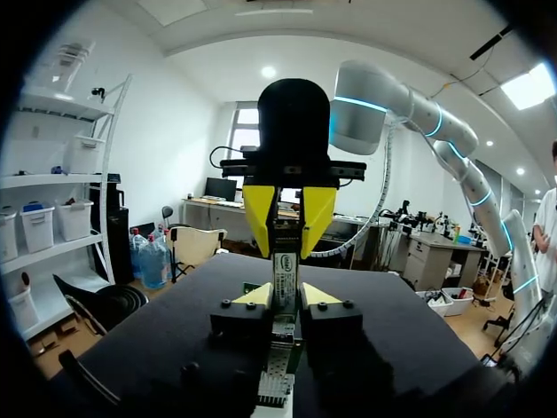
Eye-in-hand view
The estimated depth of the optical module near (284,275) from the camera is 104 mm.
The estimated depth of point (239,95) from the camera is 2781 mm.
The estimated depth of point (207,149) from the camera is 3086 mm.
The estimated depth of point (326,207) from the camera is 134 mm.
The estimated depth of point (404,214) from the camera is 1892 mm.
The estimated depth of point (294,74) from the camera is 1998 mm.
